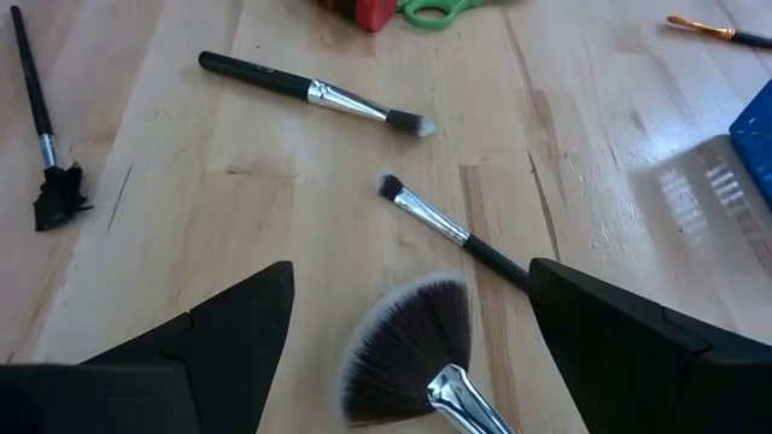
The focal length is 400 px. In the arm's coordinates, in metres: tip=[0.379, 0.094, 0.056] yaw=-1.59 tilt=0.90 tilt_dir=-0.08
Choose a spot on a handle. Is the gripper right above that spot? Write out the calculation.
Handle: pixel (278, 80)
Where the gripper would land: (400, 330)
Error right in the picture ≈ -0.067 m
Error up in the picture ≈ 0.134 m
Picture right, in the arm's axes = (cos(yaw), sin(yaw)) = (cos(-1.59), sin(-1.59)) = (-0.019, -1.000)
Picture up, in the arm's axes = (-sin(yaw), cos(yaw)) = (1.000, -0.019)
Move = error right · picture right + error up · picture up = -0.067 · (-0.019, -1.000) + 0.134 · (1.000, -0.019) = (0.135, 0.064) m
Goal = tip + move = (0.379, 0.094) + (0.135, 0.064) = (0.514, 0.158) m
Distance to move = √(0.135² + 0.064²) = 0.149 m
Lined up (within 0.02 m)? 0.149 ≥ 0.02, so no
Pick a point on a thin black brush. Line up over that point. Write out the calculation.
Thin black brush: pixel (390, 187)
Where the gripper would land: (400, 330)
Error right in the picture ≈ -0.003 m
Error up in the picture ≈ 0.073 m
Picture right, in the arm's axes = (cos(yaw), sin(yaw)) = (cos(-1.59), sin(-1.59)) = (-0.019, -1.000)
Picture up, in the arm's axes = (-sin(yaw), cos(yaw)) = (1.000, -0.019)
Move = error right · picture right + error up · picture up = -0.003 · (-0.019, -1.000) + 0.073 · (1.000, -0.019) = (0.073, 0.002) m
Goal = tip + move = (0.379, 0.094) + (0.073, 0.002) = (0.452, 0.096) m
Distance to move = √(0.073² + 0.002²) = 0.073 m
Lined up before moving (within 0.02 m)? 0.073 ≥ 0.02, so no
